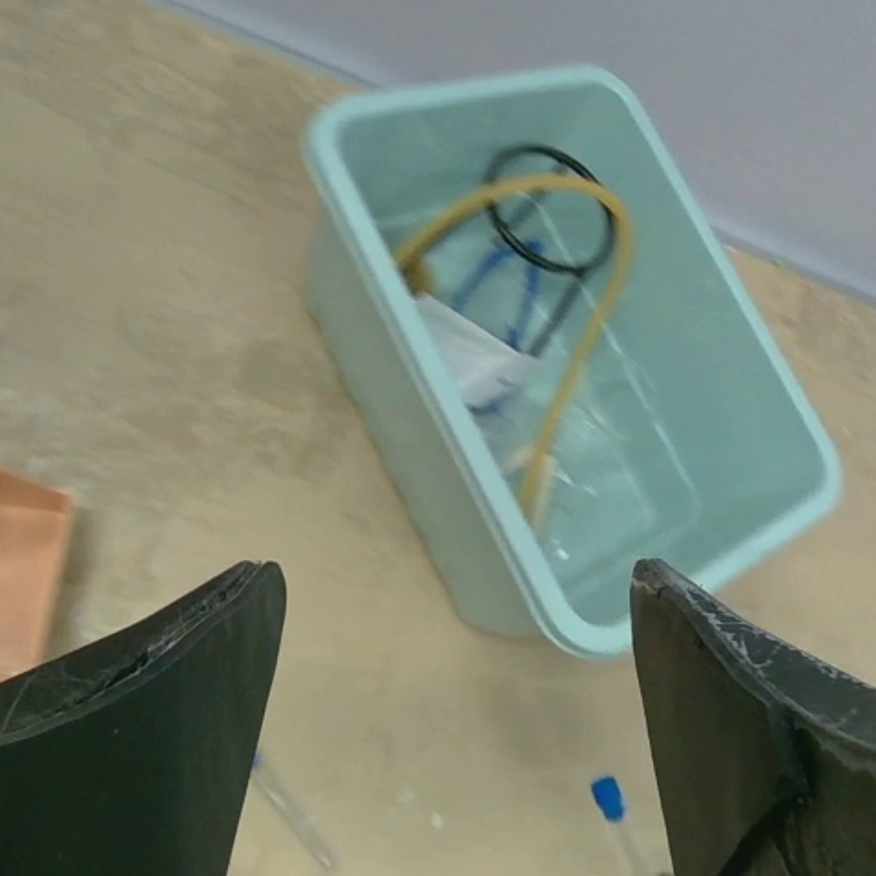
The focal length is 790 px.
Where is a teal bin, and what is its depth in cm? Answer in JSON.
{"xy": [696, 455], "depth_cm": 51.2}
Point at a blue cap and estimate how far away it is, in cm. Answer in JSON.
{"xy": [604, 789], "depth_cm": 46.3}
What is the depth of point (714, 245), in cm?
45.5
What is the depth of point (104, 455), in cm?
41.5
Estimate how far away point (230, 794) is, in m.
0.118
